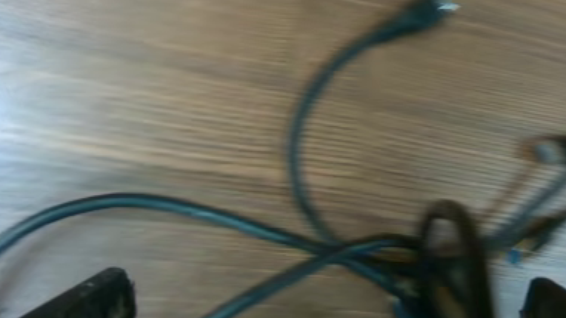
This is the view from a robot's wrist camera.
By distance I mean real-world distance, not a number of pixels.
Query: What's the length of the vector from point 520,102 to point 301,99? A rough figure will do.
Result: 12 cm
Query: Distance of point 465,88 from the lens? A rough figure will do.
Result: 24 cm
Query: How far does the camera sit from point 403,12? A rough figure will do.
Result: 24 cm
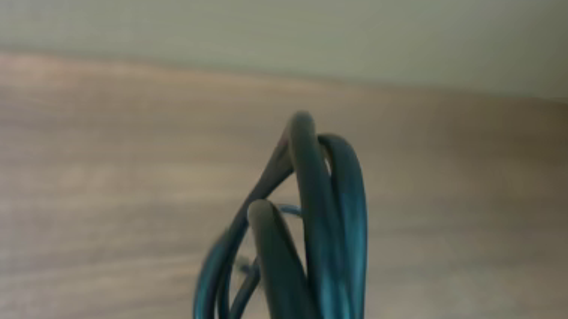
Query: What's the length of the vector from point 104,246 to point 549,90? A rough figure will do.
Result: 73 cm
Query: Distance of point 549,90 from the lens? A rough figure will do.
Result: 78 cm
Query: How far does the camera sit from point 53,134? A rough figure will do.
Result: 45 cm
